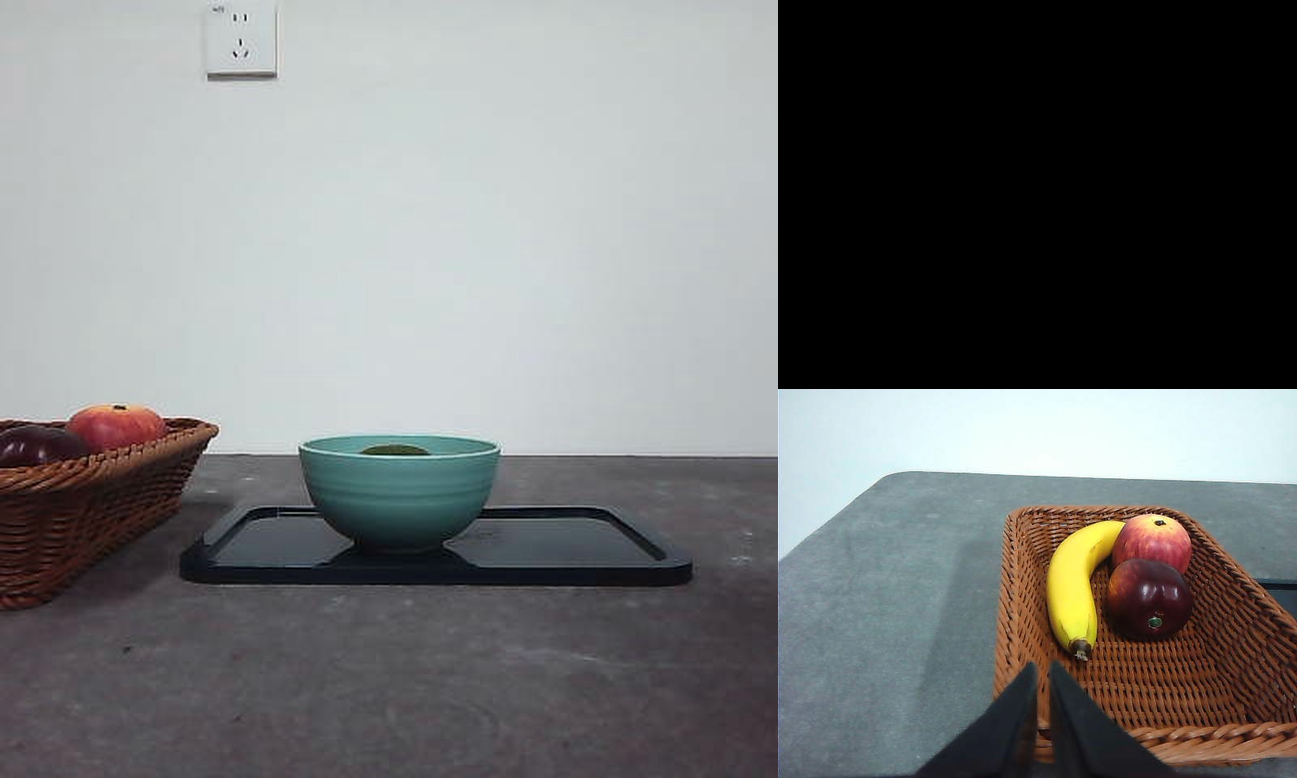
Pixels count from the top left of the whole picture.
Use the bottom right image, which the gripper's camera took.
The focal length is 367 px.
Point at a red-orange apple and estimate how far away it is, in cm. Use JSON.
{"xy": [1153, 539], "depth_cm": 31.7}
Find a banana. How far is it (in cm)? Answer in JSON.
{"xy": [1074, 588], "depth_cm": 29.2}
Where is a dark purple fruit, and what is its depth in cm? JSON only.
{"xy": [1149, 596], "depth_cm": 26.9}
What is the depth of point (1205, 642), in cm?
29.6
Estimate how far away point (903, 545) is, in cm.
44.3
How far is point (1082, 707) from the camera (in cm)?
9.0
